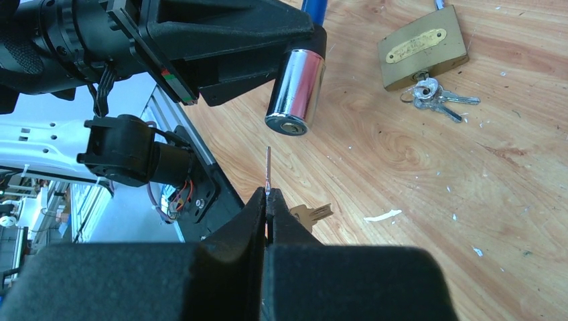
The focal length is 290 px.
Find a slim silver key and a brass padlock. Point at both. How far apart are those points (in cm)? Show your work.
Slim silver key: pixel (446, 96), depth ≈ 23.1 cm
Brass padlock: pixel (422, 49), depth ≈ 23.7 cm
Offset in the image plane ≈ 4.3 cm
Depth offset = 23.7 − 23.1 = 0.6 cm
Straight-line distance = √(offset in the image plane² + depth offset²) = √(4.3² + 0.6²) = 4.3 cm
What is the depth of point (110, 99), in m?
0.656
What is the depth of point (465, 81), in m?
0.225
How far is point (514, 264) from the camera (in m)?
0.181
